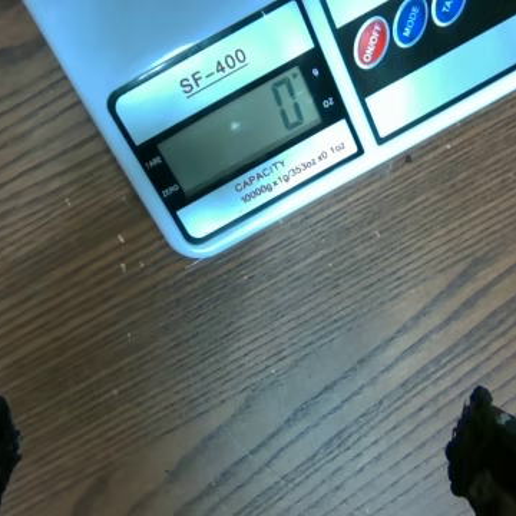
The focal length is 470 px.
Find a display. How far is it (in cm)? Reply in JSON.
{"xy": [237, 134], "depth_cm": 15.1}
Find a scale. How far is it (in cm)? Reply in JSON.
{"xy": [257, 98], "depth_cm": 14.8}
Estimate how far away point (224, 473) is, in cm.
19.8
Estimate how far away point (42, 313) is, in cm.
17.5
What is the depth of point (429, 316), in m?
0.193
